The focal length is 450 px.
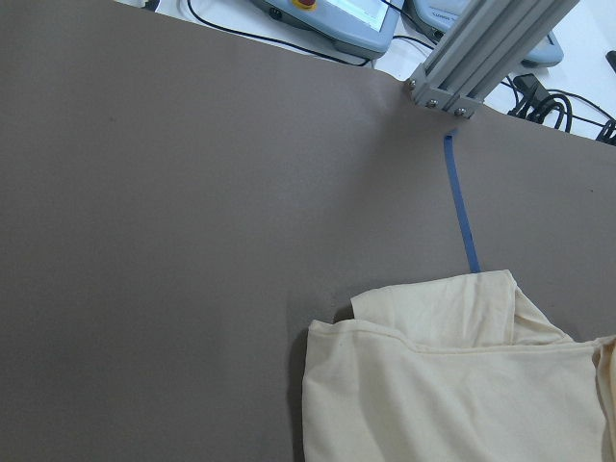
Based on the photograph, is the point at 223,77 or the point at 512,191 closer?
the point at 223,77

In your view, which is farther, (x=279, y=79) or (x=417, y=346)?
(x=279, y=79)

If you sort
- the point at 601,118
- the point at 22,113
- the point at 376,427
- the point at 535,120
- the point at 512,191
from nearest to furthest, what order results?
1. the point at 376,427
2. the point at 22,113
3. the point at 512,191
4. the point at 535,120
5. the point at 601,118

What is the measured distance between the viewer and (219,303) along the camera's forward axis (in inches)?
10.42

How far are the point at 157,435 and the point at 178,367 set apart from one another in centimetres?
3.4

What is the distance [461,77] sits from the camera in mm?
394

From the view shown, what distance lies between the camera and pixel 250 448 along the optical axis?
235 mm

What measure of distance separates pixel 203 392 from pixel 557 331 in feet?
0.866

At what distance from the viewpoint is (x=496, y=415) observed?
28.5 centimetres

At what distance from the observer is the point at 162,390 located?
23.2 centimetres

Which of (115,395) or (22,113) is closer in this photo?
(115,395)

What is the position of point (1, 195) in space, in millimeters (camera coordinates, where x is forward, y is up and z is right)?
(247, 21, -170)

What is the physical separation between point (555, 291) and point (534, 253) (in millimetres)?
35

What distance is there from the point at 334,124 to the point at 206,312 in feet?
0.637

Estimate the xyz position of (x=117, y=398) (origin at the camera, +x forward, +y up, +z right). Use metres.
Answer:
(0.222, -0.082, -0.095)

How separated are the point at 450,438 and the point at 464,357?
0.166 ft

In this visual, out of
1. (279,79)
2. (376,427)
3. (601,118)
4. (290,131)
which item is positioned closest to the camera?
(376,427)

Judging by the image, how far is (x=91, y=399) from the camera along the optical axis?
8.58 inches

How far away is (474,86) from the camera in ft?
1.326

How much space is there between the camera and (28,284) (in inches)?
9.11

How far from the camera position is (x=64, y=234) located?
25.0 cm

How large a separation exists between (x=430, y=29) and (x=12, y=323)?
0.659m

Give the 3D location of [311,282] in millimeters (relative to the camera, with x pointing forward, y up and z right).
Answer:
(295, -32, 2)
